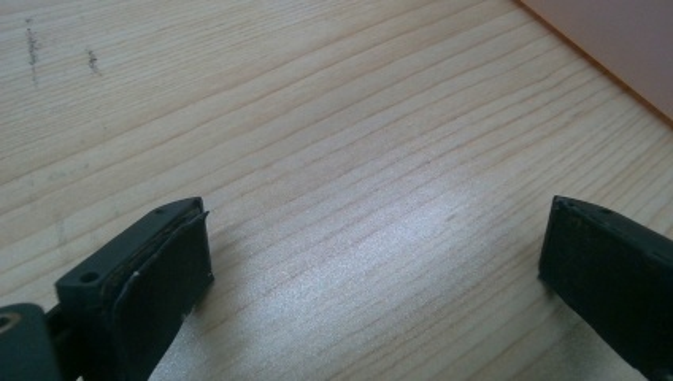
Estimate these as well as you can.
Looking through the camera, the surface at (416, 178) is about 12 centimetres away.
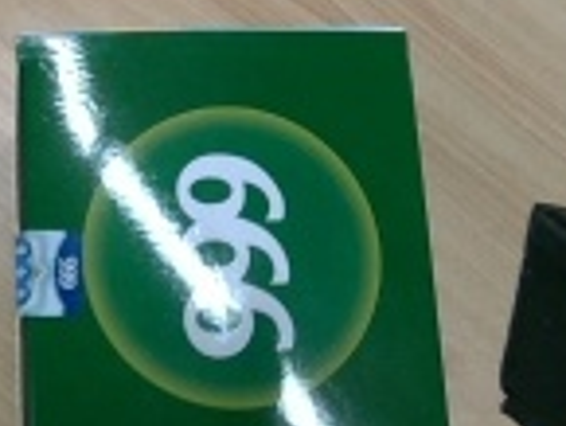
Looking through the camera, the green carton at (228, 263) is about 16 centimetres away.
